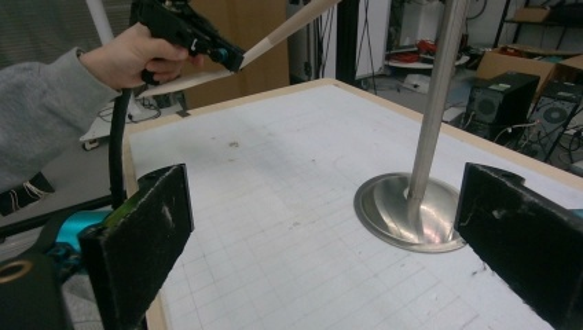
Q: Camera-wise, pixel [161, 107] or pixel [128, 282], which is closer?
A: Pixel [128, 282] is closer to the camera.
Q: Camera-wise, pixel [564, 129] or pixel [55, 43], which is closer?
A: Pixel [564, 129] is closer to the camera.
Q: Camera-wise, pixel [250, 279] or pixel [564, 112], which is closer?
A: Pixel [250, 279] is closer to the camera.
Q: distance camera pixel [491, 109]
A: About 160 cm.
